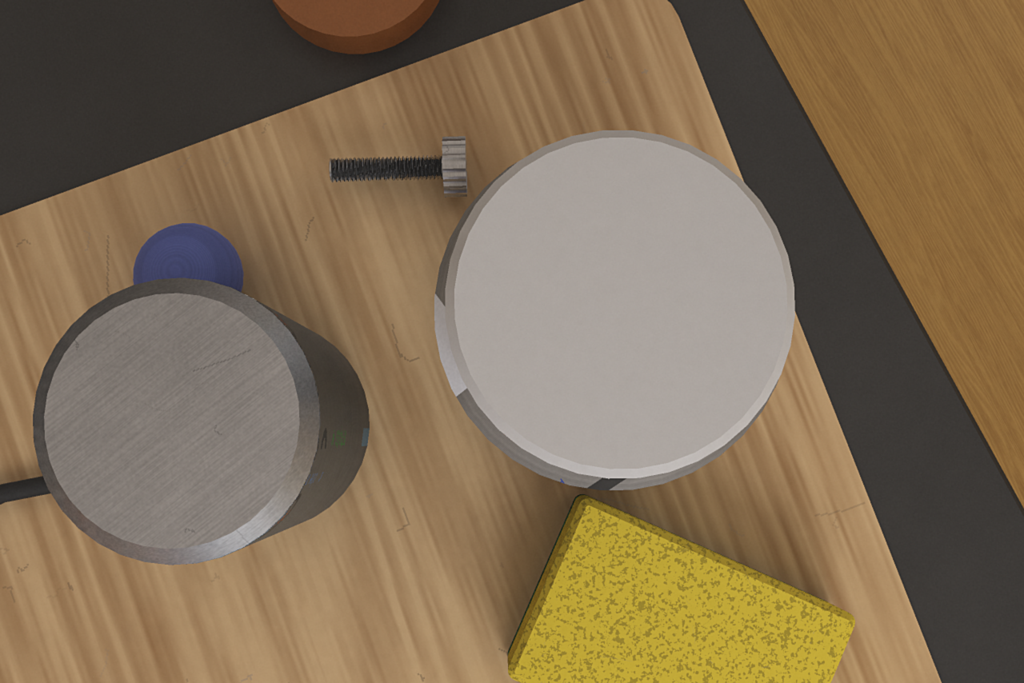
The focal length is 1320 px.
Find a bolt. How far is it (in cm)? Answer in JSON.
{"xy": [410, 168], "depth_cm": 41.5}
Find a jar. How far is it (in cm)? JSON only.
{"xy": [614, 309], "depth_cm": 27.2}
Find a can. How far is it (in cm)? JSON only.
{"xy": [194, 421], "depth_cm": 30.0}
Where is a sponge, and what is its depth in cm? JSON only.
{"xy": [666, 613], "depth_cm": 38.6}
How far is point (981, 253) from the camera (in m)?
1.33
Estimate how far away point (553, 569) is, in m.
0.39
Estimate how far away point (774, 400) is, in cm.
42.4
